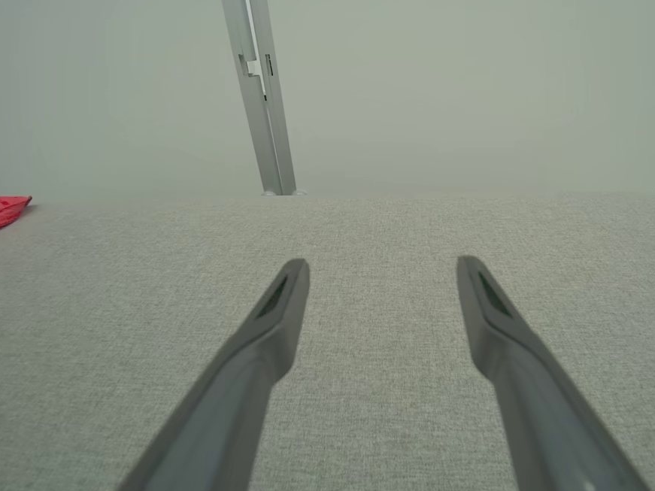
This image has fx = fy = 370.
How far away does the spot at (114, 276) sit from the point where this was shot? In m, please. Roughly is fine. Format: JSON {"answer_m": 0.34}
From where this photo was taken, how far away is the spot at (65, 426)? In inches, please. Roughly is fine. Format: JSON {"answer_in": 9}
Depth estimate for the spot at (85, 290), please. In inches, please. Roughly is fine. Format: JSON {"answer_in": 13}
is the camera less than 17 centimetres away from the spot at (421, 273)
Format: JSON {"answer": false}
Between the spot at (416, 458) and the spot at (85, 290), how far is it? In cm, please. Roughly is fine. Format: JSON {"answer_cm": 29}
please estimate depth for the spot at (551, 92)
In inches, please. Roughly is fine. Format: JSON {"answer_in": 24}
